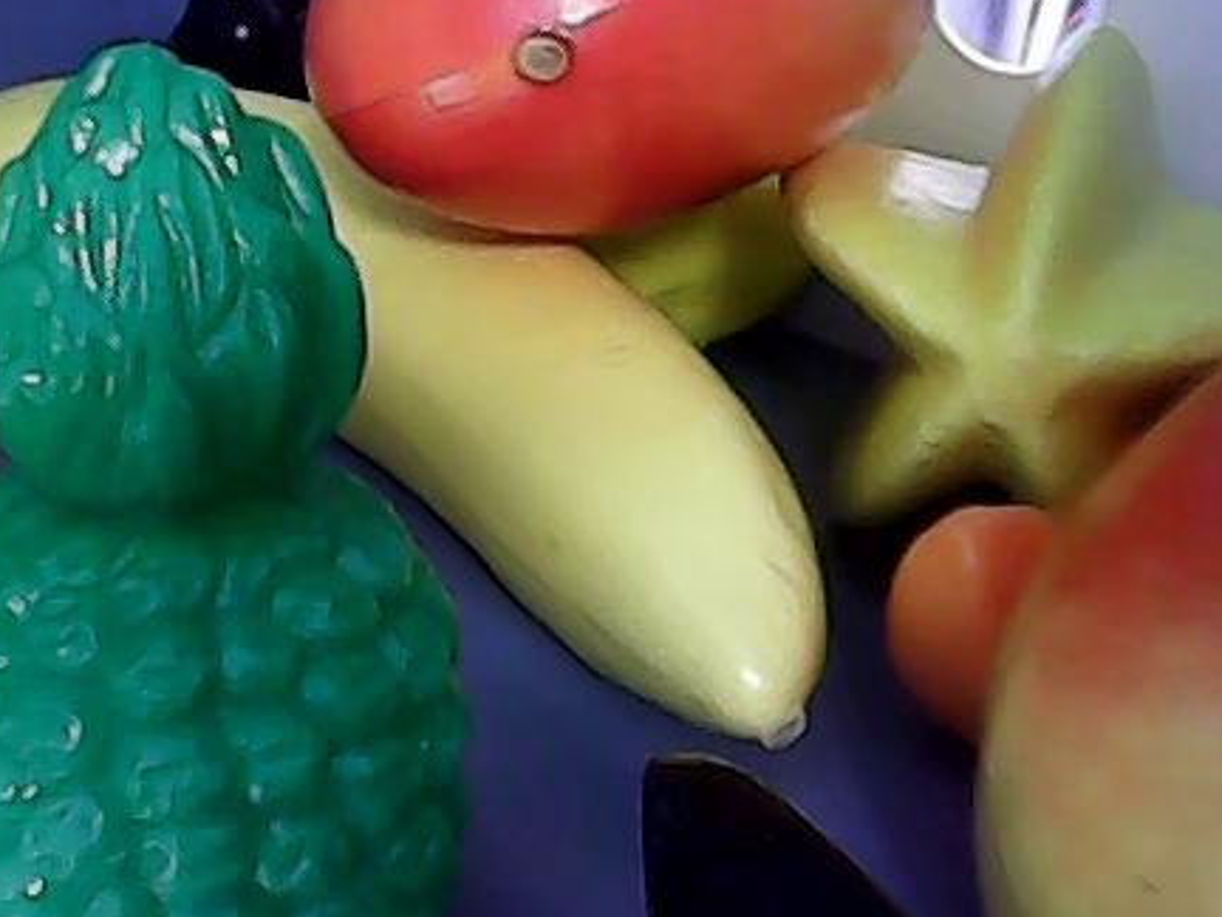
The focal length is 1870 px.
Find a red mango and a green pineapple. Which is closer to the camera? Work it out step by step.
Red mango: pixel (632, 1), depth: about 20.9 cm
Green pineapple: pixel (179, 723), depth: about 11.9 cm
Depths: 11.9 < 20.9
Closer to the camera: green pineapple
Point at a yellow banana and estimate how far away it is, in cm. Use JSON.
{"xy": [561, 468], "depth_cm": 20.4}
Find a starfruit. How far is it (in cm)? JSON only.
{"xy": [1042, 284], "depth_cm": 20.2}
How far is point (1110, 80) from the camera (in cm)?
22.3
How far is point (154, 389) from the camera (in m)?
0.12
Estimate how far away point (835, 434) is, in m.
0.28
